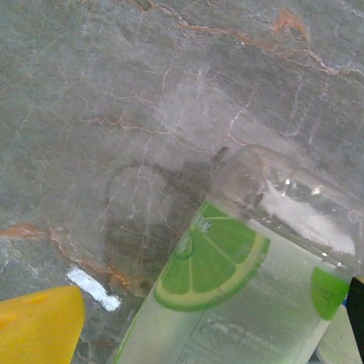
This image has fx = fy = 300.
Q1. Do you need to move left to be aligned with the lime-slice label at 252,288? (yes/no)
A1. no

